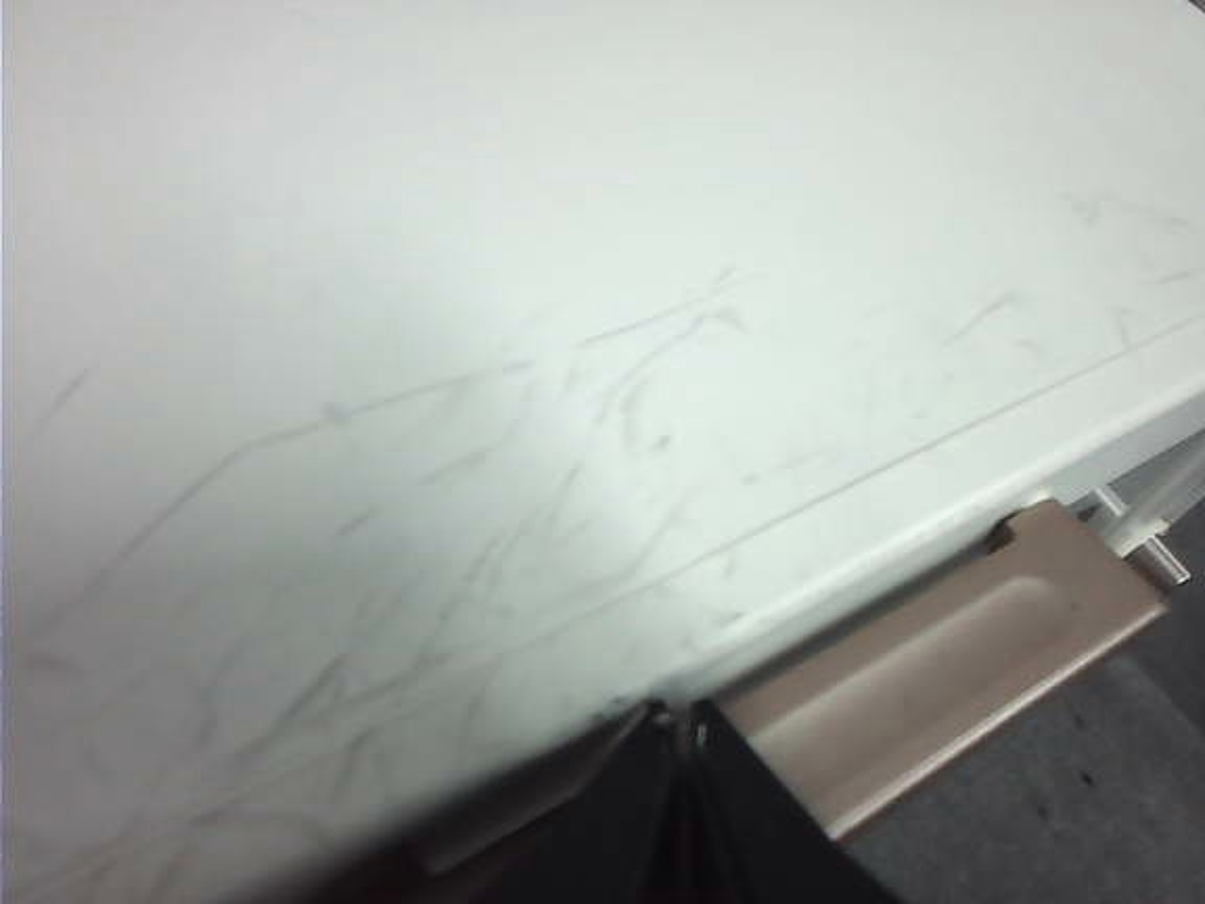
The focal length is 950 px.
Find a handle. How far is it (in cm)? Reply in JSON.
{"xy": [940, 670], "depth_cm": 14.8}
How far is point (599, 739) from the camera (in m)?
0.121
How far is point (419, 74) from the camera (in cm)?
18.4
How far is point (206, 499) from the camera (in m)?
0.126
